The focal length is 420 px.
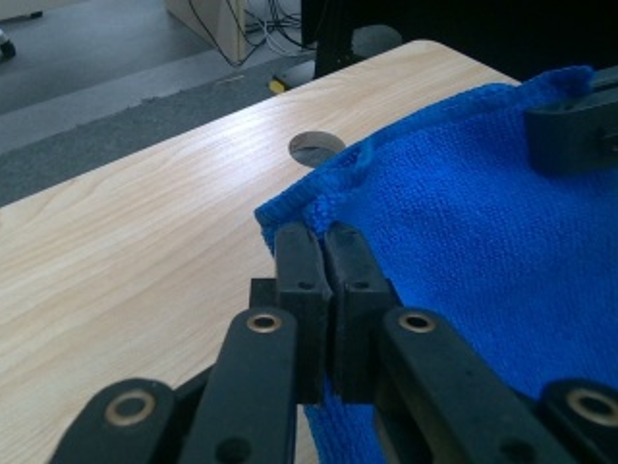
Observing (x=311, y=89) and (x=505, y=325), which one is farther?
(x=311, y=89)

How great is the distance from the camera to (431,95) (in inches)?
16.89

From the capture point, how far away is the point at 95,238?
0.906 feet

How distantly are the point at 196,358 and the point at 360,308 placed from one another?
179 mm

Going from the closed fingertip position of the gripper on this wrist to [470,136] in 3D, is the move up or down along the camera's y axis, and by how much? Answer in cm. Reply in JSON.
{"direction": "up", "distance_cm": 3.7}

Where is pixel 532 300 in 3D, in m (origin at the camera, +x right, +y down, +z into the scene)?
(0.068, 0.021, 0.134)

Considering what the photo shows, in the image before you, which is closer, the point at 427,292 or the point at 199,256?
the point at 427,292

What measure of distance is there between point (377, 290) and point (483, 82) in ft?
1.46

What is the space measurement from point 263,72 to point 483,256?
4.982ft

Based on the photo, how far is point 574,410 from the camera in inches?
2.24

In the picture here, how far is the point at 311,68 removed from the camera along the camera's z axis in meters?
1.53

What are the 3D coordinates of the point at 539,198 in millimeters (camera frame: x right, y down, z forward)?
(71, -11, 137)

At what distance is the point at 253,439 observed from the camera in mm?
48

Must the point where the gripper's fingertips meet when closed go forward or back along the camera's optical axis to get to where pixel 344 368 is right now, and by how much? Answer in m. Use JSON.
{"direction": "back", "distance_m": 0.034}

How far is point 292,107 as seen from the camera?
0.40 m

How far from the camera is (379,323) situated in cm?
7.3

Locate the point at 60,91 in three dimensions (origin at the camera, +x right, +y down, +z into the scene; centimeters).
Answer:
(-83.6, -47.3, 133.9)

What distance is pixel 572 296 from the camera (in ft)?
0.45

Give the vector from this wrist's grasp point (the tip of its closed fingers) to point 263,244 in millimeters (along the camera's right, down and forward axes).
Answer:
(-31, 1, 173)

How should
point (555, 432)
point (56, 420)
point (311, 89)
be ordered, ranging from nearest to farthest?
1. point (555, 432)
2. point (56, 420)
3. point (311, 89)

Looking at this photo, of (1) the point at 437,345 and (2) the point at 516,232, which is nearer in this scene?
(1) the point at 437,345

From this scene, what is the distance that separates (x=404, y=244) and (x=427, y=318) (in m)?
0.06

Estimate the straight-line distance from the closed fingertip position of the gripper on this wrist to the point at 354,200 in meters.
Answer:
0.02

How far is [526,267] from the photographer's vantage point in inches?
5.14

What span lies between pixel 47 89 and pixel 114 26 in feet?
1.63

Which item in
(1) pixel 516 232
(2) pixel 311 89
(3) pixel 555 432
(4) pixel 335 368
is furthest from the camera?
(2) pixel 311 89

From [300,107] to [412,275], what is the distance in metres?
0.30
